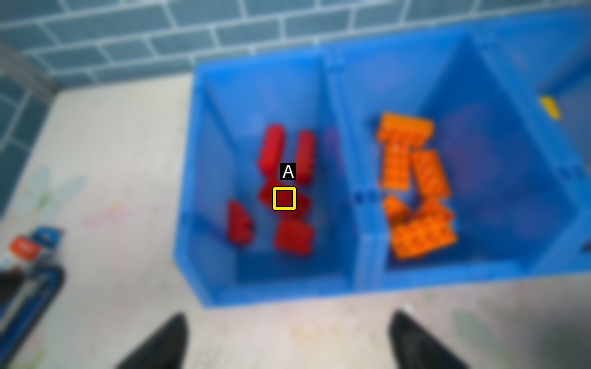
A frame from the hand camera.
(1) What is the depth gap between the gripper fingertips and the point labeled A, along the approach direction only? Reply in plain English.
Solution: Roughly 0.173 metres ahead of the tips.
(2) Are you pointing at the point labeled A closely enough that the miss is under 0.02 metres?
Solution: No.
